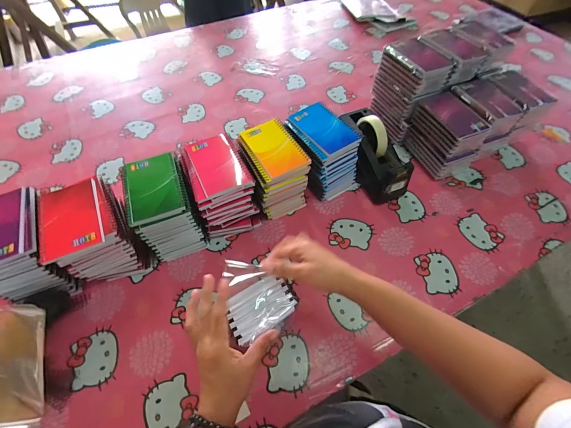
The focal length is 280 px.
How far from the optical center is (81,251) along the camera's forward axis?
40.9 centimetres

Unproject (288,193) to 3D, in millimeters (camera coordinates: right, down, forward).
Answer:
(5, -39, 541)

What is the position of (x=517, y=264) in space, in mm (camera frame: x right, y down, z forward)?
(448, 98, 538)

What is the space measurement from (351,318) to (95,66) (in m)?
1.044

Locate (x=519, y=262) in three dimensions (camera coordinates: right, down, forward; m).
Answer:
(0.454, 0.094, 0.541)

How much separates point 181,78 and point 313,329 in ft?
2.669

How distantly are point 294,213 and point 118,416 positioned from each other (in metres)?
0.436

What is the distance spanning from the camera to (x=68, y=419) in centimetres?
40.2

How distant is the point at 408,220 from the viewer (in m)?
0.583

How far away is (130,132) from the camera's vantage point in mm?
724

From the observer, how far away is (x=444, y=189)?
0.623 m

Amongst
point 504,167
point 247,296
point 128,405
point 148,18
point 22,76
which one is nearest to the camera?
point 247,296

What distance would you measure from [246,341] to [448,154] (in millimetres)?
547

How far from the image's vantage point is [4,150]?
689 millimetres

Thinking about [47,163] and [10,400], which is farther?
[47,163]

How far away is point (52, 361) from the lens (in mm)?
437

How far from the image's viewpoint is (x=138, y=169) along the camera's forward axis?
48.5 centimetres

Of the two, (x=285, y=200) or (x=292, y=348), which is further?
(x=285, y=200)

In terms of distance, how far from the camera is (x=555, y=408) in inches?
9.31

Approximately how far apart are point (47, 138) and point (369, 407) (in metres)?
0.919

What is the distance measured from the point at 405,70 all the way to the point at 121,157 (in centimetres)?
68.7

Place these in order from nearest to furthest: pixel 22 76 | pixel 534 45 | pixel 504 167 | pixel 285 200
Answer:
pixel 285 200 → pixel 504 167 → pixel 22 76 → pixel 534 45

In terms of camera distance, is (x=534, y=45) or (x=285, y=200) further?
(x=534, y=45)
